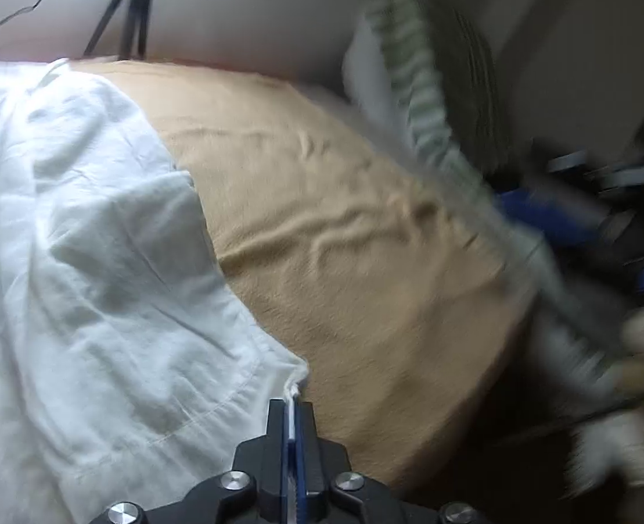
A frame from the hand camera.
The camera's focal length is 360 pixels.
For pixel <322, 454> and pixel <115, 121>, whose distance to the camera is larger?
=> Pixel <115, 121>
Depth reading at pixel <39, 383>? Roughly is fine.
=> 9 cm
In terms of distance to the camera, which is greater: pixel <132, 399> or pixel <271, 334>?
=> Pixel <271, 334>
In this image, which is closer: pixel <504, 344> or pixel <355, 66>?
=> Pixel <504, 344>
Can you measure pixel <39, 383> to pixel <322, 454>? Roughly is fine.
=> 10 cm
